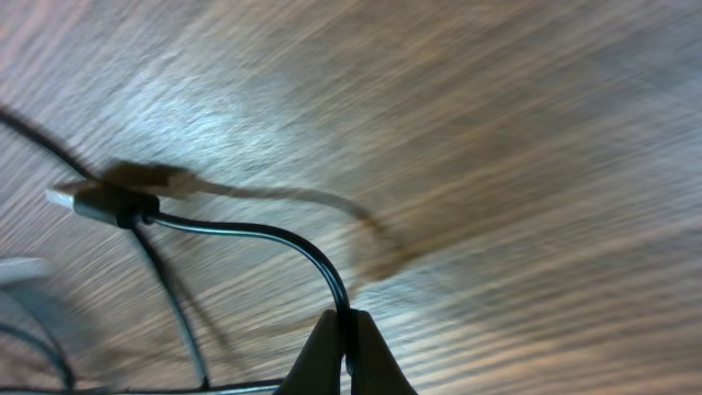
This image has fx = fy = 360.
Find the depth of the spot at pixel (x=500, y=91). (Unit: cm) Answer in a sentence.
The distance from the camera to the spot at pixel (x=500, y=91) is 7.7 centimetres.
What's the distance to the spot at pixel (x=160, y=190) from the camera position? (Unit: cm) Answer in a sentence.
The estimated depth of the spot at pixel (x=160, y=190) from the camera is 11.0 centimetres.
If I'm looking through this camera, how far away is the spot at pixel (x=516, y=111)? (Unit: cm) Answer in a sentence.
The photo places the spot at pixel (x=516, y=111) at a depth of 7.7 centimetres.
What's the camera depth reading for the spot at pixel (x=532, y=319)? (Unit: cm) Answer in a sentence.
The spot at pixel (x=532, y=319) lies at roughly 9.8 centimetres from the camera.
